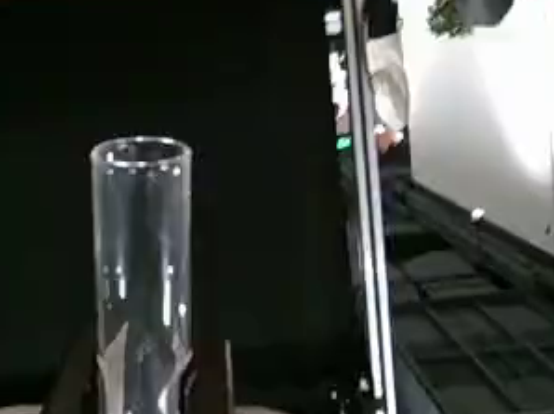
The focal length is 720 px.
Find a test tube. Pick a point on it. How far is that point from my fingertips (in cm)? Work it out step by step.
Where the fingertips would meet: pixel (152, 375), depth ≈ 15.6 cm
Test tube: pixel (140, 173), depth ≈ 13.0 cm
Ahead = object depth - fingertip depth = 13.0 - 15.6 = -2.6 cm
Right of the fingertips ≈ -0.1 cm
Down from the fingertips ≈ -4.5 cm
Distance = sqrt(ahead^2 + right^2 + down^2) = sqrt((-2.6)^2 + (-0.1)^2 + (-4.5)^2) = 5.2 cm
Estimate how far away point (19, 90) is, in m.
1.322
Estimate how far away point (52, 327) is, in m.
1.376
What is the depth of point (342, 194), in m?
1.348
